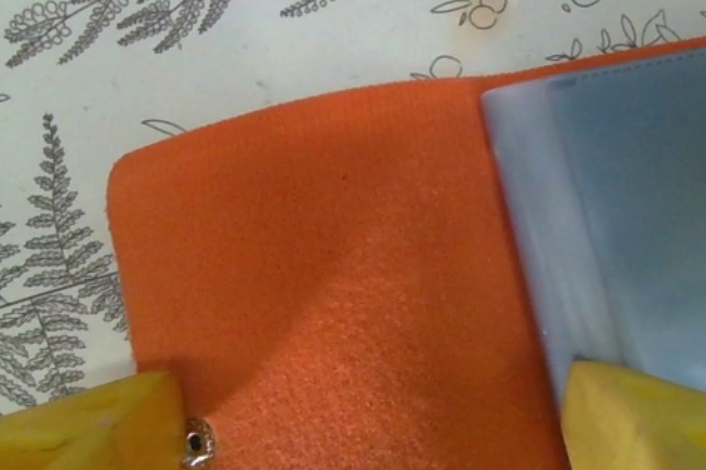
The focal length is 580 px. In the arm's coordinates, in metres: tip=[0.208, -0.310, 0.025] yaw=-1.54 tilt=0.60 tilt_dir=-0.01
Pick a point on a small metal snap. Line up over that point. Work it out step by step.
Small metal snap: at (196, 439)
Going straight down, the gripper lands at: (373, 396)
Gap right in the picture ≈ -0.029 m
Gap up in the picture ≈ -0.007 m
Picture right, in the arm's axes = (cos(yaw), sin(yaw)) = (cos(-1.54), sin(-1.54)) = (0.031, -1.000)
Picture up, in the arm's axes = (-sin(yaw), cos(yaw)) = (1.000, 0.031)
Move = gap right × picture right + gap up × picture up = -0.029 × (0.031, -1.000) + (-0.007) × (1.000, 0.031) = (-0.008, 0.029) m
Goal = tip + move = (0.208, -0.310) + (-0.008, 0.029) = (0.200, -0.281) m
Length of the move = √((-0.008)² + 0.029²) = 0.030 m
Already lined up (within 0.02 m)? 0.030 ≥ 0.02, so no
